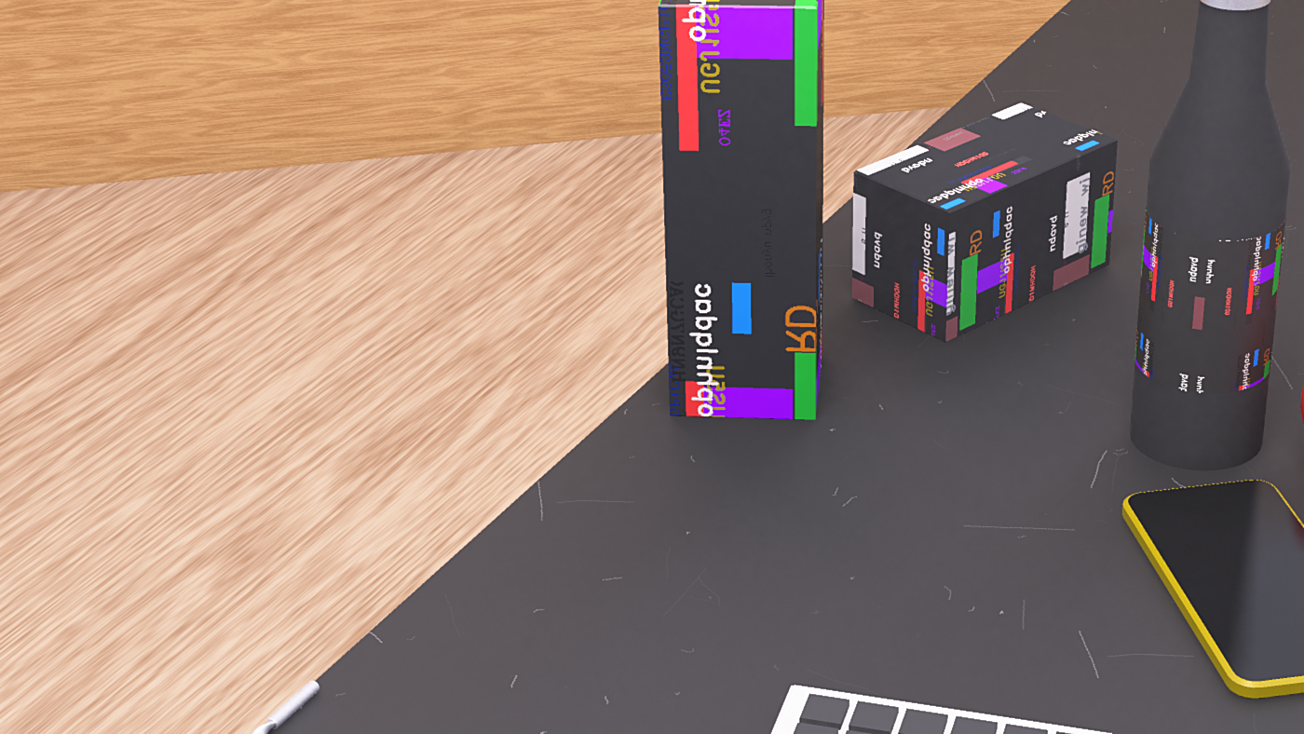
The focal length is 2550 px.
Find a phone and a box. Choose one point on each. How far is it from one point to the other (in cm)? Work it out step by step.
Phone: at (1231, 577), depth ~ 105.6 cm
Box: at (743, 205), depth ~ 114.3 cm
Difference in the image plane ~ 25.5 cm
Depth difference = 114.3 - 105.6 = 8.7 cm
Distance = sqrt(difference in the image plane**2 + depth difference**2) = sqrt(25.5**2 + 8.7**2) = 26.9 cm
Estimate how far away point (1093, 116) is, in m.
1.492
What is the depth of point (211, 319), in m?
3.171
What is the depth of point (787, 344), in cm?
117.5
